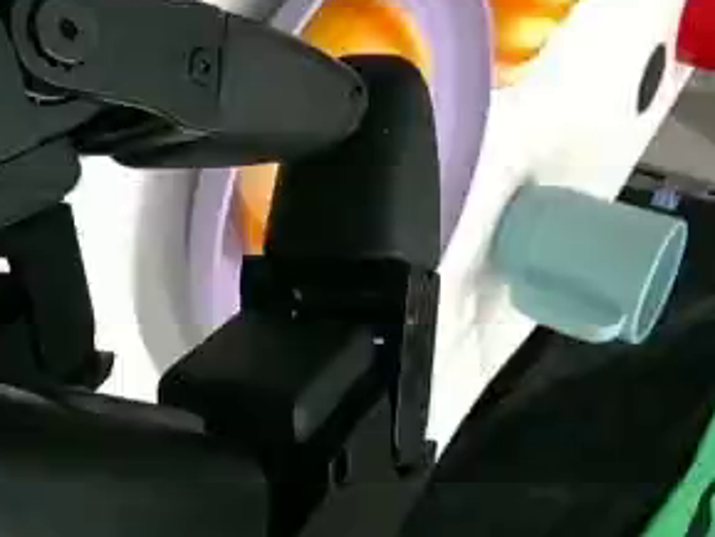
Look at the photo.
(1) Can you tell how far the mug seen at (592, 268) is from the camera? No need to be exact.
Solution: 56 cm.
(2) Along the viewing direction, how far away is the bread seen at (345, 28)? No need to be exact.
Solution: 32 cm.
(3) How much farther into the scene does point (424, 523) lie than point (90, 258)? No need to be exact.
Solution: 75 cm.
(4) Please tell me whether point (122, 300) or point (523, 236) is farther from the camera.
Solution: Point (523, 236).
